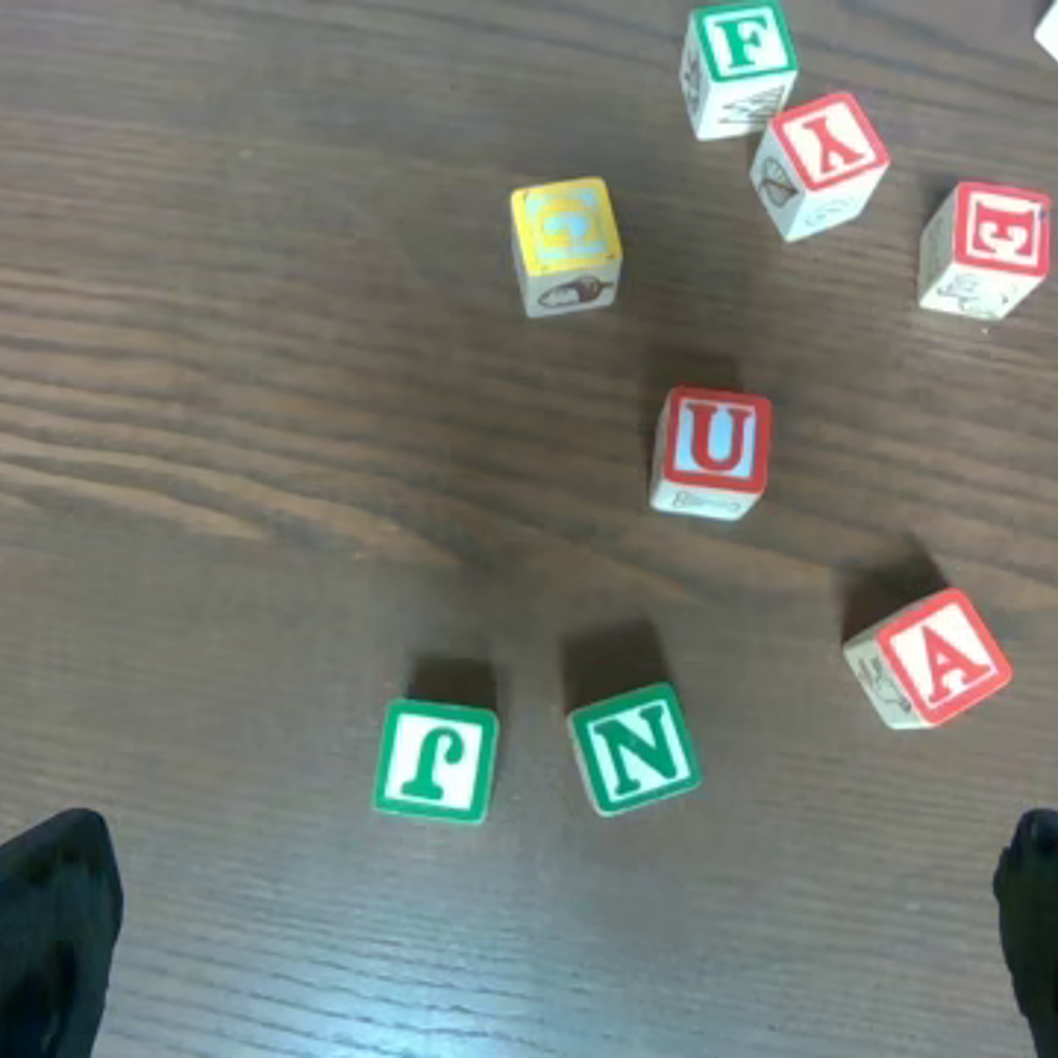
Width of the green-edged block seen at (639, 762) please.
About 3.1 centimetres

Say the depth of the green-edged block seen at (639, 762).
About 25.6 centimetres

